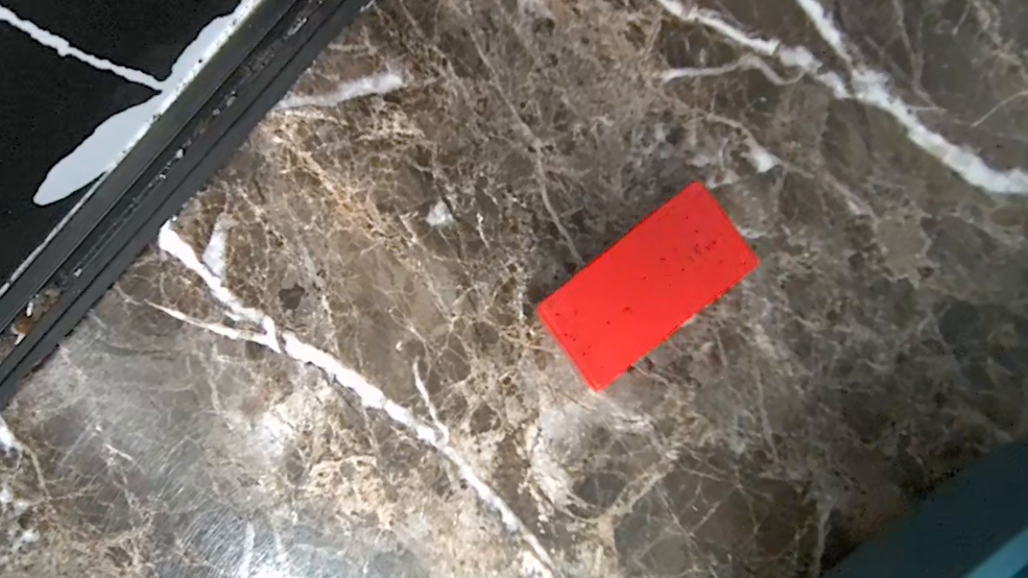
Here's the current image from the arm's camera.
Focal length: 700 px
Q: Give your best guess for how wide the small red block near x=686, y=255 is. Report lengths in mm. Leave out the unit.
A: 29
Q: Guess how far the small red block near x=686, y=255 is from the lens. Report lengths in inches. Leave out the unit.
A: 7.8
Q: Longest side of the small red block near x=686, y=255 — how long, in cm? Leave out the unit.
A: 5.7
